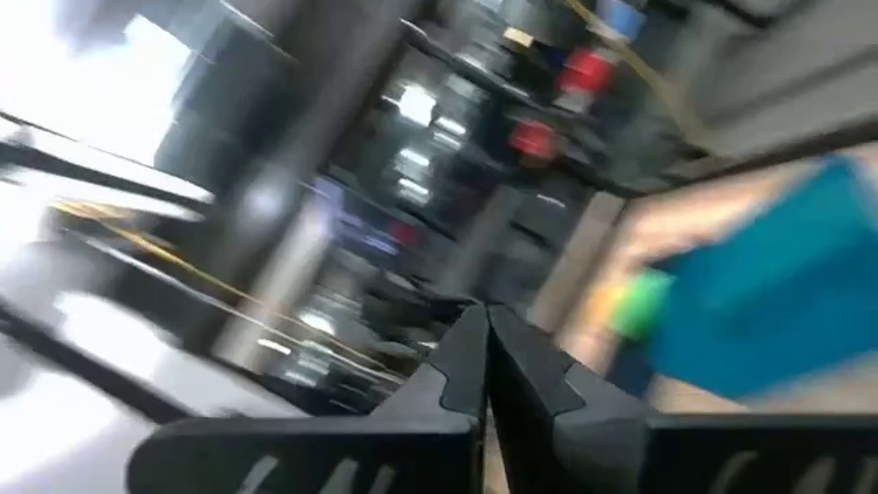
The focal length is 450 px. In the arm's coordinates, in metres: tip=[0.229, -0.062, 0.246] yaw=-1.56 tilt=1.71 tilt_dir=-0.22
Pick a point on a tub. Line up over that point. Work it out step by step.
Tub: at (782, 302)
Where the gripper would land: below the image
Error right in the image ≈ 0.107 m
Error up in the image ≈ 0.262 m
Image right, in the arm's axes = (cos(yaw), sin(yaw)) = (cos(-1.56), sin(-1.56)) = (0.011, -1.000)
Image up, in the arm's axes = (-sin(yaw), cos(yaw)) = (1.000, 0.011)
Move = error right × image right + error up × image up = 0.107 × (0.011, -1.000) + 0.262 × (1.000, 0.011) = (0.263, -0.104) m
New position = tip + move = (0.229, -0.062) + (0.263, -0.104) = (0.492, -0.166) m
Length of the move = √(0.263² + (-0.104)²) = 0.283 m
Lined up before moving (within 0.02 m)? 0.283 ≥ 0.02, so no
